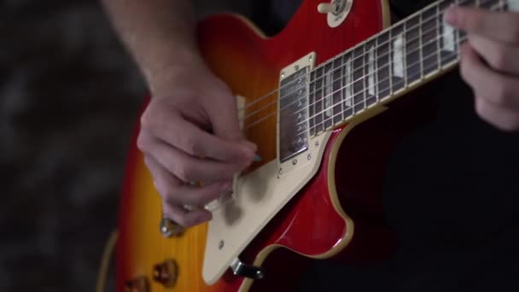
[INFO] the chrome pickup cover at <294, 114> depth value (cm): 67.1
